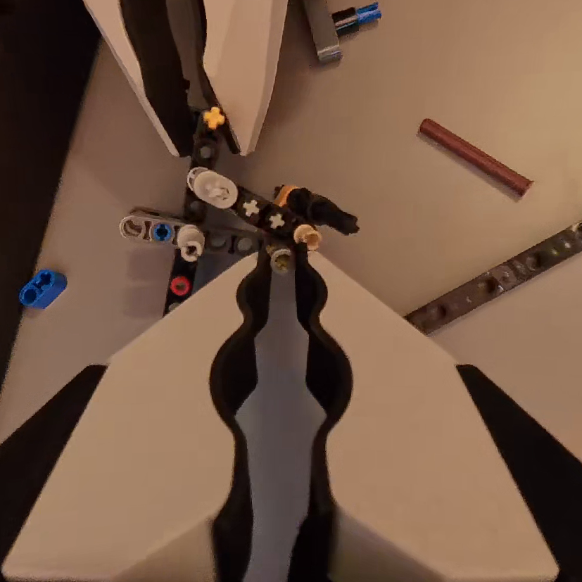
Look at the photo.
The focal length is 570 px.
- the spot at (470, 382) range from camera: 91 millimetres
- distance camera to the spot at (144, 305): 197 millimetres
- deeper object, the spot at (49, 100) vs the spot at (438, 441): The spot at (49, 100)
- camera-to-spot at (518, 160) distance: 183 millimetres
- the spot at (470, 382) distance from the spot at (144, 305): 133 millimetres
